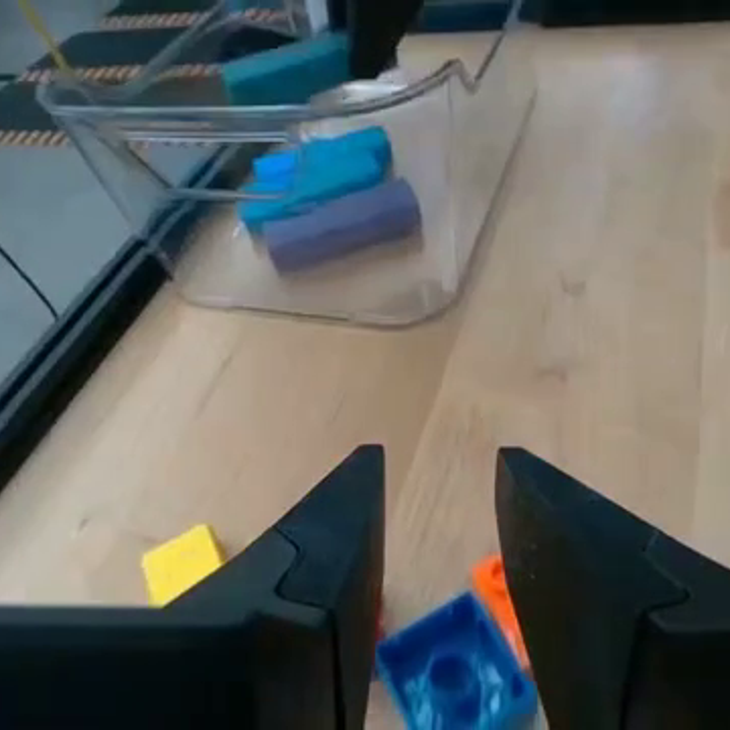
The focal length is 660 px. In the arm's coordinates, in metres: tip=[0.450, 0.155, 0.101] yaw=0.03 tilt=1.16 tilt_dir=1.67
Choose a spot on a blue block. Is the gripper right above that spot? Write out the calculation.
Blue block: pixel (441, 653)
Spot straight below the gripper: (478, 679)
Gap right in the picture ≈ -0.009 m
Gap up in the picture ≈ 0.007 m
Picture right, in the arm's axes = (cos(yaw), sin(yaw)) = (cos(0.03), sin(0.03)) = (1.000, 0.030)
Picture up, in the arm's axes = (-sin(yaw), cos(yaw)) = (-0.030, 1.000)
Move = gap right × picture right + gap up × picture up = -0.009 × (1.000, 0.030) + 0.007 × (-0.030, 1.000) = (-0.009, 0.007) m
New position = tip + move = (0.450, 0.155) + (-0.009, 0.007) = (0.441, 0.162) m
Length of the move = √((-0.009)² + 0.007²) = 0.011 m
Lined up (within 0.02 m)? 0.011 < 0.02, so yes
